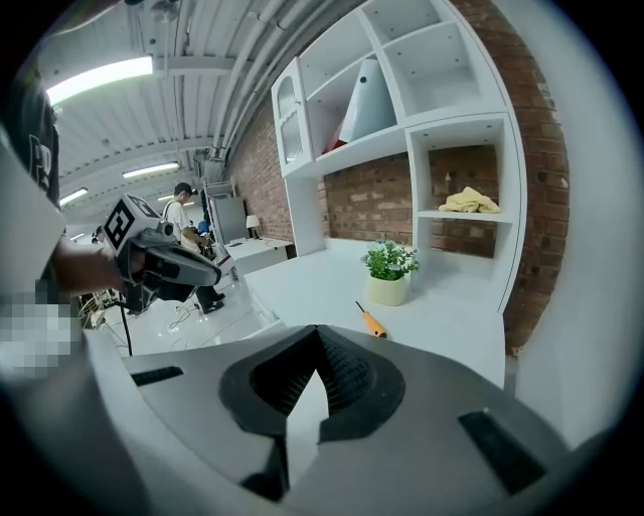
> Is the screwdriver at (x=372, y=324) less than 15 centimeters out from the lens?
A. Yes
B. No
B
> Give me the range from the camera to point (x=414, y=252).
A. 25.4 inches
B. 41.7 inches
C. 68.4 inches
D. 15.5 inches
D
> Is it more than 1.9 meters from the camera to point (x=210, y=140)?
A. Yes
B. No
A
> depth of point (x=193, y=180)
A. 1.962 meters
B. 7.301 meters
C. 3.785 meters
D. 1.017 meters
C
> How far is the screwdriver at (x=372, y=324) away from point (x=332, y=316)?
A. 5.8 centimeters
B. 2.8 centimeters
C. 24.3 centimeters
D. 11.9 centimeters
D
